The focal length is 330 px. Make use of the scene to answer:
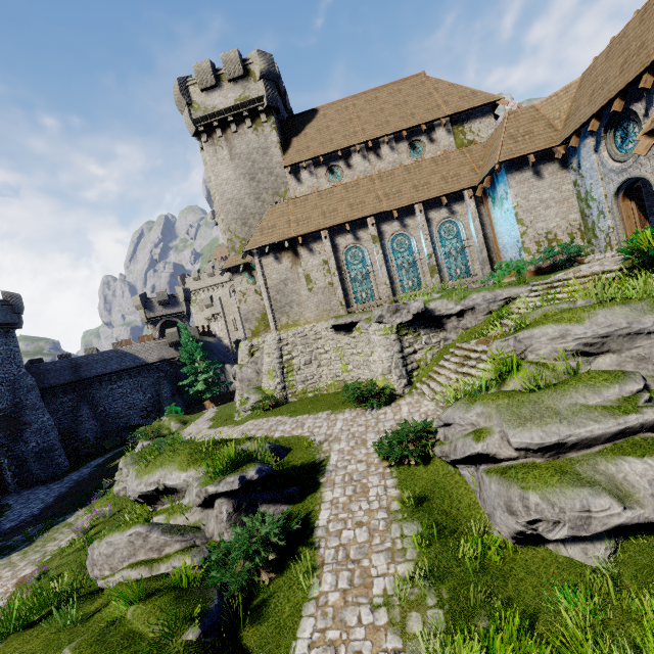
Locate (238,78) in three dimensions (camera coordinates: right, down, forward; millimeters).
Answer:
(-6454, -18167, 23875)

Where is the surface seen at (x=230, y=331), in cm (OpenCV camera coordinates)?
(-1735, 83, 5875)

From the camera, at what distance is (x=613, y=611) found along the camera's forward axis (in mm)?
4762

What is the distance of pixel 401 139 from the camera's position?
23312 mm

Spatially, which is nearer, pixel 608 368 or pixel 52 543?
pixel 608 368

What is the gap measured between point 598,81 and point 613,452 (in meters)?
17.0

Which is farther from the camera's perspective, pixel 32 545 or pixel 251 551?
pixel 32 545

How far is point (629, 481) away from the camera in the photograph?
5391 millimetres

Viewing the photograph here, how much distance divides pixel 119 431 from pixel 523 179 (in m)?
44.6

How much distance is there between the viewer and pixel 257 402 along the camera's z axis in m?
19.2

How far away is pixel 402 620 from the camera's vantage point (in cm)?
514

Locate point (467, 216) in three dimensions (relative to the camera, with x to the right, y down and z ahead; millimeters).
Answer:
(8654, -6829, 20141)

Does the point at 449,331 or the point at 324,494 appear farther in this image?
the point at 449,331

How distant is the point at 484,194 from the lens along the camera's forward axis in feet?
64.6

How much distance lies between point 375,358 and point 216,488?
967 centimetres

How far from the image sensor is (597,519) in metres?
5.05

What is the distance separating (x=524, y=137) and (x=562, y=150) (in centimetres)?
198

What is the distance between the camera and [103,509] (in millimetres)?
15641

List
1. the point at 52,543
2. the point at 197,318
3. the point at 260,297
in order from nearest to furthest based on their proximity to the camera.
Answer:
1. the point at 52,543
2. the point at 260,297
3. the point at 197,318

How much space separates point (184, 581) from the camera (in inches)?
252

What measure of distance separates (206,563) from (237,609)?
1.11 metres

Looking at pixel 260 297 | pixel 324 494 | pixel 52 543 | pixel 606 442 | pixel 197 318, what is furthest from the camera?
pixel 197 318

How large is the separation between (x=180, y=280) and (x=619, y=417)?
66.9 metres
